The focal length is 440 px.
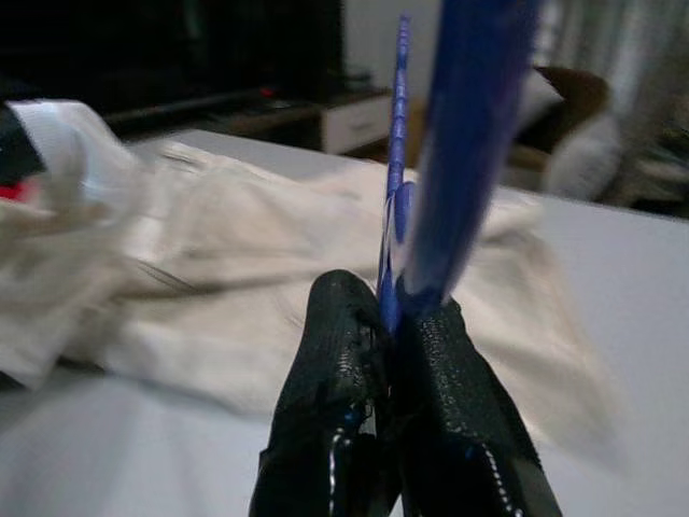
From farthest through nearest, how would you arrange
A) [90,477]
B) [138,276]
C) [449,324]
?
[138,276], [90,477], [449,324]

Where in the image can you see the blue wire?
[463,129]

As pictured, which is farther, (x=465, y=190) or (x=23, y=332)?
(x=23, y=332)

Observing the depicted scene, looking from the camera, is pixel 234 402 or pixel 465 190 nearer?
pixel 465 190

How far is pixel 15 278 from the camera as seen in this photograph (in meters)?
0.286

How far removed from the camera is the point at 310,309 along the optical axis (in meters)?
0.081

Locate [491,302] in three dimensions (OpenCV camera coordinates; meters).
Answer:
(0.122, 0.039, 0.367)

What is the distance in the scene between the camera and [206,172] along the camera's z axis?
50.1 centimetres

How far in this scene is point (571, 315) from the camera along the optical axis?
0.366 m

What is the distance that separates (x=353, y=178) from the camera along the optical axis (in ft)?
1.760

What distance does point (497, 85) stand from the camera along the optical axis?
71mm

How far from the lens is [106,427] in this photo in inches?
11.11

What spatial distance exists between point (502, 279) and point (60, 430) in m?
0.353

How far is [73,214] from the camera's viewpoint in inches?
11.64

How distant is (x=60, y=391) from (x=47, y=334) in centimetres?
4.4

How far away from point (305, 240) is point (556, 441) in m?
0.259

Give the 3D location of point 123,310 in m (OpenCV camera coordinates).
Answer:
(-0.184, 0.046, 0.358)
